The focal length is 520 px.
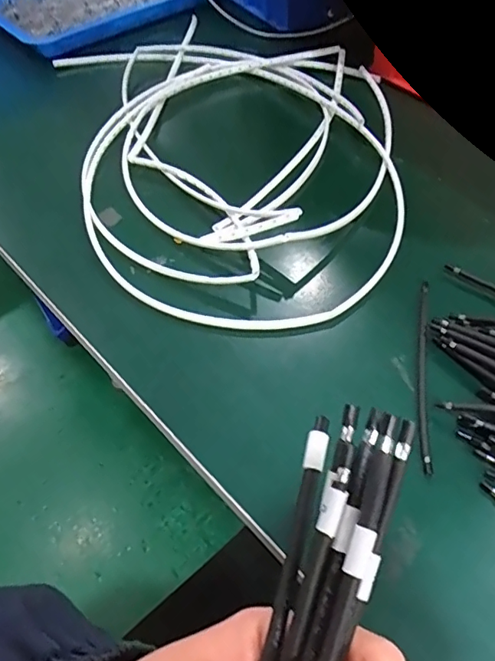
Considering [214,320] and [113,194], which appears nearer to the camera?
[214,320]

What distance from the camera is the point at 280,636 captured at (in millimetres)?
157

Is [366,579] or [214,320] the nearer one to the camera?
[366,579]

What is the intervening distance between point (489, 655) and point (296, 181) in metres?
0.402

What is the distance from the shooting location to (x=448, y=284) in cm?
40.6

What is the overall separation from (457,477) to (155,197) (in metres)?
0.358

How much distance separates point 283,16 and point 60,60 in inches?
12.24

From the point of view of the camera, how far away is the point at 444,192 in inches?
19.12

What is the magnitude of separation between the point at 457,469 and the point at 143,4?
758 mm

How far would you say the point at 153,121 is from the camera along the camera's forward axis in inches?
22.96

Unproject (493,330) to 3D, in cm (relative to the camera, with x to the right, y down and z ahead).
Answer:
(17.0, 0.0, 35.8)

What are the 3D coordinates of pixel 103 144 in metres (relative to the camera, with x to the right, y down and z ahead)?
(-0.154, -0.199, 0.551)

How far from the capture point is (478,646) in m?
0.262

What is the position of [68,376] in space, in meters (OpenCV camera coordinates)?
(-0.439, 0.112, 1.265)

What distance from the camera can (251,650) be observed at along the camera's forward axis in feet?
0.517

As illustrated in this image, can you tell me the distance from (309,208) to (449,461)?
0.271 meters

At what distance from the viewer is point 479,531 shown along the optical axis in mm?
296

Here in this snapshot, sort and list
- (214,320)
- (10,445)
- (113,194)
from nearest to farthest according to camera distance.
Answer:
1. (214,320)
2. (113,194)
3. (10,445)

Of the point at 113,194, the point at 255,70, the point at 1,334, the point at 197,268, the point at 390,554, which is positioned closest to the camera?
the point at 390,554

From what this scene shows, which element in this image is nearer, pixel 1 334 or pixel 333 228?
pixel 333 228

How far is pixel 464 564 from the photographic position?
0.937ft

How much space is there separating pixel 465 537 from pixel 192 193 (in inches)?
14.12

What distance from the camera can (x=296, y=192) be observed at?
0.498 meters
